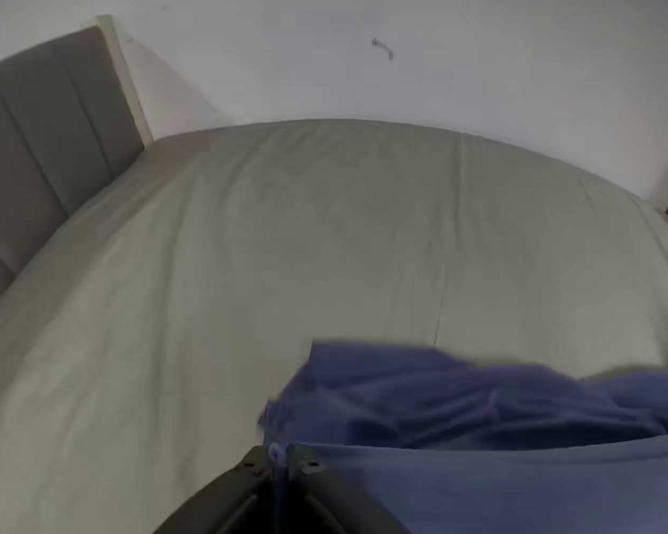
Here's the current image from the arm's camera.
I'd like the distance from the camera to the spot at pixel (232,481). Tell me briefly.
It's about 2.7 inches away.
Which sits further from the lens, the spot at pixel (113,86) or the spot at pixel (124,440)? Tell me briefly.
Farther: the spot at pixel (113,86)
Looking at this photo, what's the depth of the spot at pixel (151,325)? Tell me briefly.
It's 9.1 inches away.
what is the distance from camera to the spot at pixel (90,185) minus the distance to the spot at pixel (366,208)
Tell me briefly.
4.8 inches farther.
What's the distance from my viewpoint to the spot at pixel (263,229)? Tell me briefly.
It's about 12.8 inches away.
